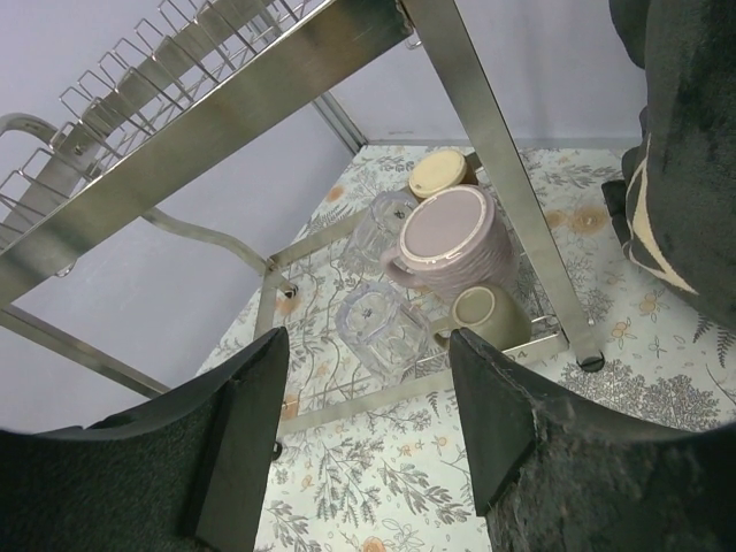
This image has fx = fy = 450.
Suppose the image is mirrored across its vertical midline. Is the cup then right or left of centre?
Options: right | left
left
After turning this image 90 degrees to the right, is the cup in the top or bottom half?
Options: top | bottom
bottom
